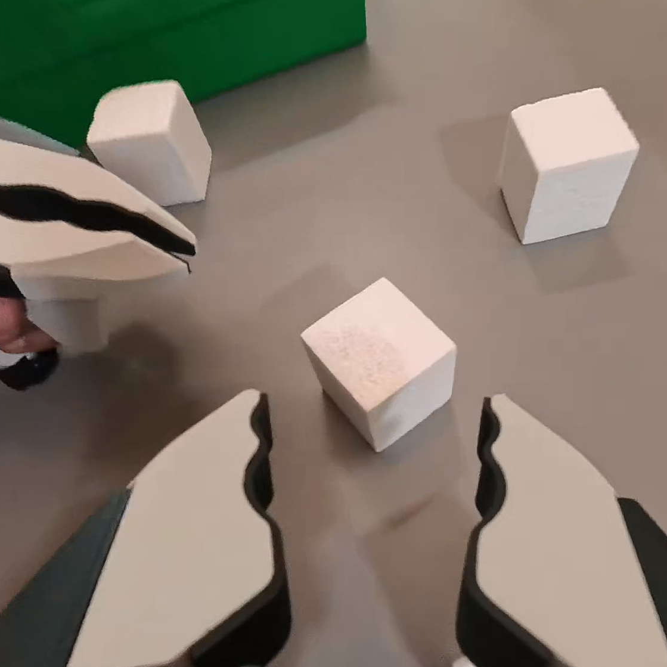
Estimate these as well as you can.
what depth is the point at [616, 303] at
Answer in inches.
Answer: The point at [616, 303] sits about 9.7 in away.
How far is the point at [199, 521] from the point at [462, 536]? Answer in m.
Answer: Estimated: 0.151 m.
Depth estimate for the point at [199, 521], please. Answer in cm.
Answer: Estimated at 8.2 cm.
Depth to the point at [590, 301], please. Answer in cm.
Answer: Roughly 25.1 cm from the viewpoint.
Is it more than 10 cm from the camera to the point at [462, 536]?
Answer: yes
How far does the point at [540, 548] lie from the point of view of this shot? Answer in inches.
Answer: 2.8 in from the camera.
